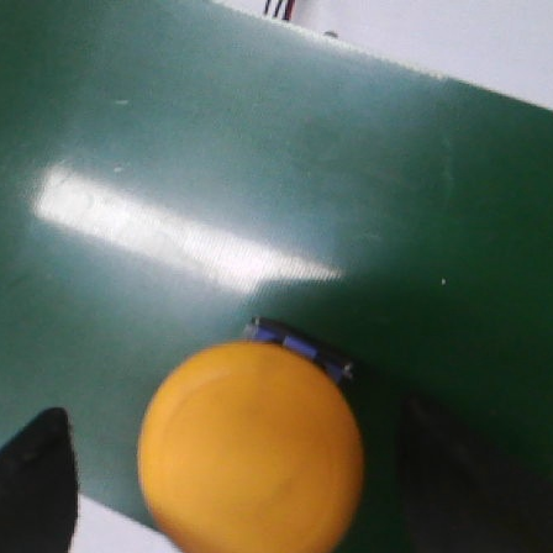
distance from camera to the yellow button: 10 centimeters
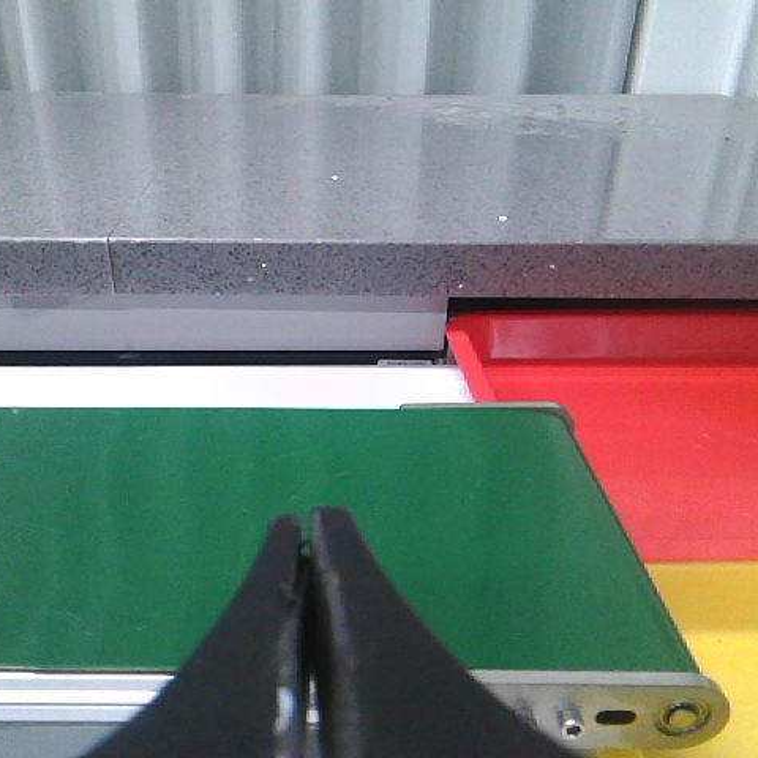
distance from camera to the yellow tray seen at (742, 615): 33 centimeters
